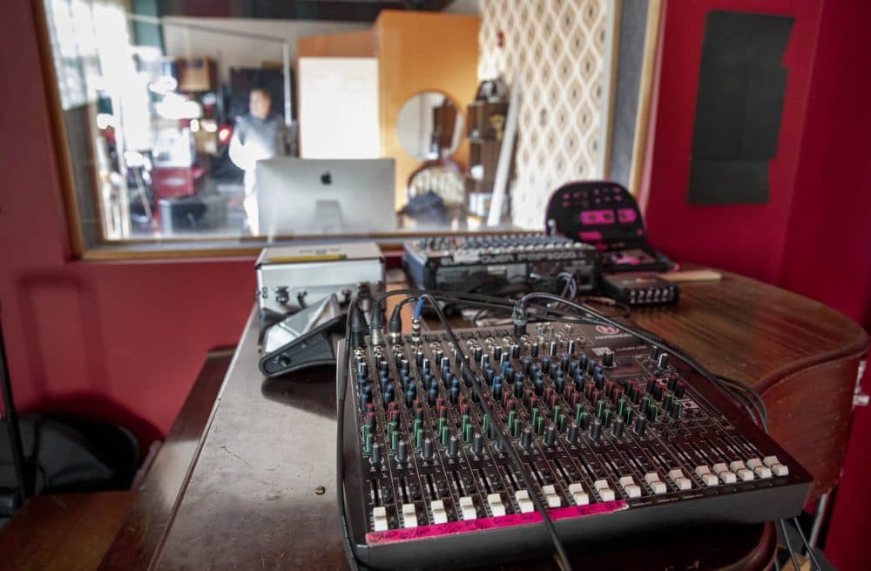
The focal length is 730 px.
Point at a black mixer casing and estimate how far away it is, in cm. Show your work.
Pixel: (500, 262)
Endpoints: (402, 262), (597, 262)
Apparent size = 597 - 402 = 195 px
Real size ≈ 49.2 cm
Distance = focal length · real size / apparent size = 730 · 49.2 / 195 = 184.2 cm
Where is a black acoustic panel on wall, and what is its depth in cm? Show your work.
Pixel: (738, 107)
Endpoints: (724, 203), (750, 15)
Apparent size = √((750 - 724)² + (203 - 15)²) = 190 px
Real size ≈ 60.3 cm
Distance = focal length · real size / apparent size = 730 · 60.3 / 190 = 231.7 cm
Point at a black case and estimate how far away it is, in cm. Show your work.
Pixel: (604, 225)
Endpoints: (556, 190), (667, 269)
Apparent size = √((667 - 556)² + (269 - 190)²) = 136 px
Real size ≈ 39.8 cm
Distance = focal length · real size / apparent size = 730 · 39.8 / 136 = 213.6 cm
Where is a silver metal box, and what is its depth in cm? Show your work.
Pixel: (315, 273)
Endpoints: (257, 283), (383, 261)
Apparent size = √((383 - 257)² + (283 - 261)²) = 128 px
Real size ≈ 29.9 cm
Distance = focal length · real size / apparent size = 730 · 29.9 / 128 = 170.5 cm
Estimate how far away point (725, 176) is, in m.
2.343
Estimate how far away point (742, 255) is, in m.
2.449
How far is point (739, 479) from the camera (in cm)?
105.8
